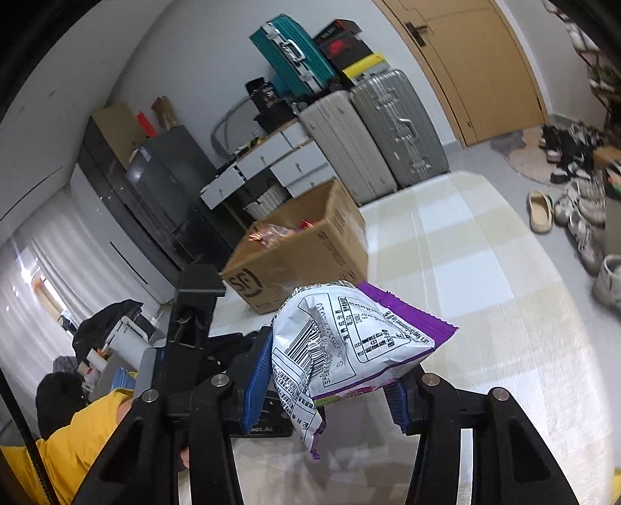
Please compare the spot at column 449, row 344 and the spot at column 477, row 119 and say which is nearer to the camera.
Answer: I'd say the spot at column 449, row 344.
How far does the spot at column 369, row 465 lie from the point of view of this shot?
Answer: The camera is 0.5 ft from the spot at column 369, row 465.
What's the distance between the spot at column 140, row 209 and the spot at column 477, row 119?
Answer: Somewhere around 11.7 ft.
